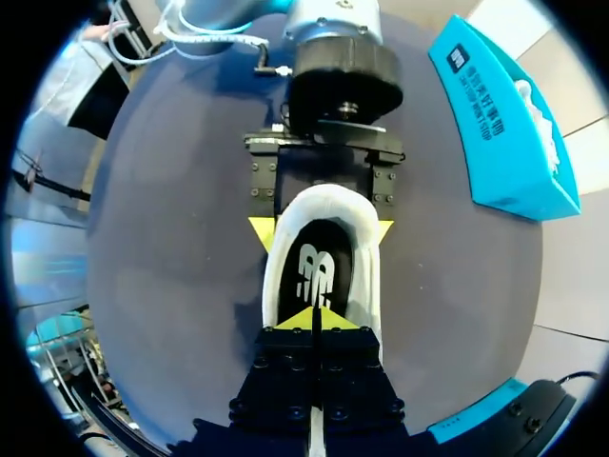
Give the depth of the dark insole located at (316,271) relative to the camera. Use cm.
Somewhere near 15.4 cm.
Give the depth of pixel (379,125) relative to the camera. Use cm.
Somewhere near 22.1 cm.
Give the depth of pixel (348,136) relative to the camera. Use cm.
Somewhere near 13.9 cm.
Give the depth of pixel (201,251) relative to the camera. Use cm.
Somewhere near 19.2 cm.
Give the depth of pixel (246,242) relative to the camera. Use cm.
Somewhere near 19.7 cm.
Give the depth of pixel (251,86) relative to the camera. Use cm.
Somewhere near 21.2 cm.
